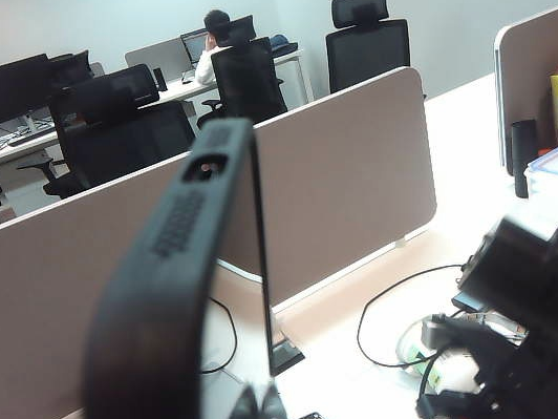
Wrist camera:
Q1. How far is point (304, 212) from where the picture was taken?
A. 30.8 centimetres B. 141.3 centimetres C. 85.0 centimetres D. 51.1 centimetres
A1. C

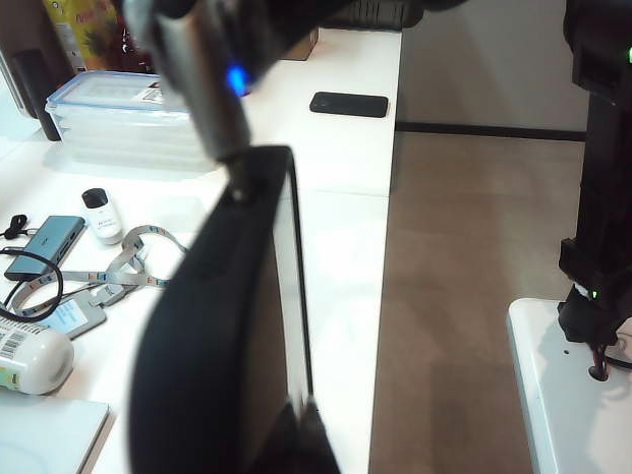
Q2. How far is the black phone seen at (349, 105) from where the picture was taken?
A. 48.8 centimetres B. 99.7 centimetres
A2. B

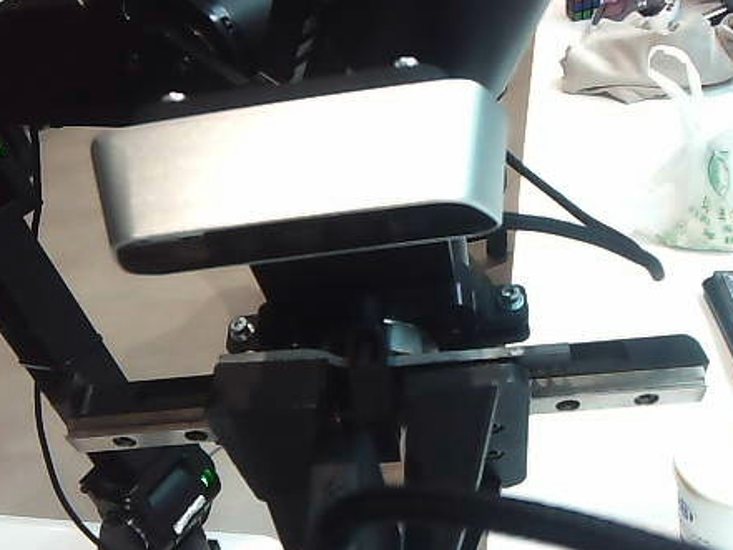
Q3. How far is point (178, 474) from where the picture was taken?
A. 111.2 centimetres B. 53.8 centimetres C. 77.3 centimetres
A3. B

